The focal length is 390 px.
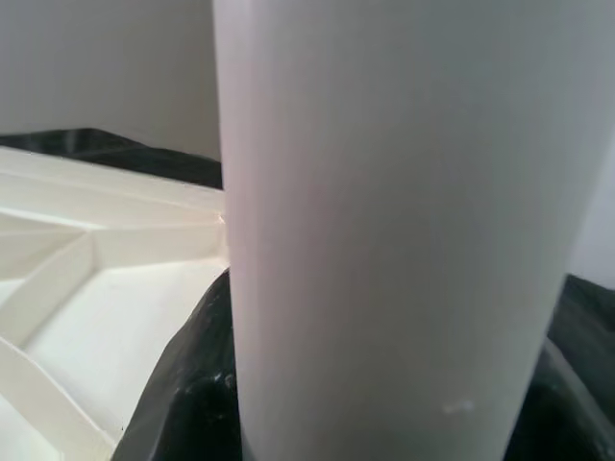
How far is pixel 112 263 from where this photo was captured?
311mm

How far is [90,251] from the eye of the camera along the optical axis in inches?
11.60

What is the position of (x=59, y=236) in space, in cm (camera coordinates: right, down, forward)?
(-18.1, 0.6, 27.8)

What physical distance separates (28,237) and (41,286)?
0.05 meters

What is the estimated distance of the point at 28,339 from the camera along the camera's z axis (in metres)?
0.23

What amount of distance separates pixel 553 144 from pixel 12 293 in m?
0.26

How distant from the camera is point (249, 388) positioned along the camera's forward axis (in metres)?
0.06

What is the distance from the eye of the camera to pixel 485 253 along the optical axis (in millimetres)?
51

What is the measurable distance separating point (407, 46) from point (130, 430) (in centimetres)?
6.4

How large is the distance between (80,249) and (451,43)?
0.30 m

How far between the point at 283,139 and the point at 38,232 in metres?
0.29

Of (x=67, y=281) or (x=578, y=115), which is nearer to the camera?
(x=578, y=115)

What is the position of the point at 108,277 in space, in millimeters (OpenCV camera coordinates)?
(-158, 38, 303)

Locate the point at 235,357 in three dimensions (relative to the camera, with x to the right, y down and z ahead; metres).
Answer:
(-0.012, 0.020, 0.061)

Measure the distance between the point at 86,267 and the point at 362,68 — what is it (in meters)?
0.31

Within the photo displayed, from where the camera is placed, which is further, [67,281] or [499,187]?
[67,281]

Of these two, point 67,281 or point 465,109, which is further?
point 67,281

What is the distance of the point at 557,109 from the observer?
4.7cm

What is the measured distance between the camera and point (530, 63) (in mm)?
44

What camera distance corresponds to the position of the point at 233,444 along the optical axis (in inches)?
2.39

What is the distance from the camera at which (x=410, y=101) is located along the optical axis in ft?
0.15
